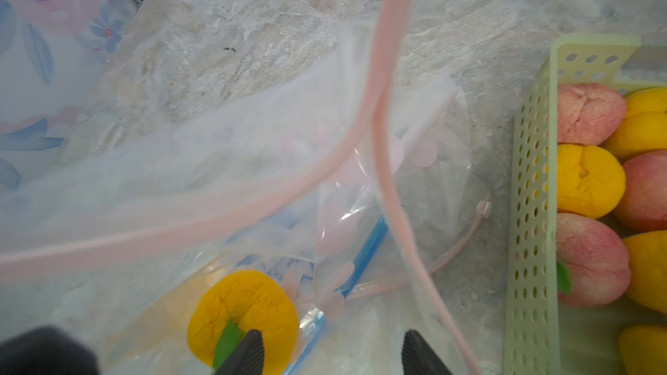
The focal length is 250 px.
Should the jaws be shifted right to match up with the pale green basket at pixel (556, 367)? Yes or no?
Yes
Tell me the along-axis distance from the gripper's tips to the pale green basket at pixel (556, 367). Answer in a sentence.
The gripper's remaining advance to be level with the pale green basket at pixel (556, 367) is 35 millimetres.
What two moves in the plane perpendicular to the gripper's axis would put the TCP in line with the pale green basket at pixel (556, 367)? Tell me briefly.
Move the gripper 135 millimetres right and 68 millimetres down.
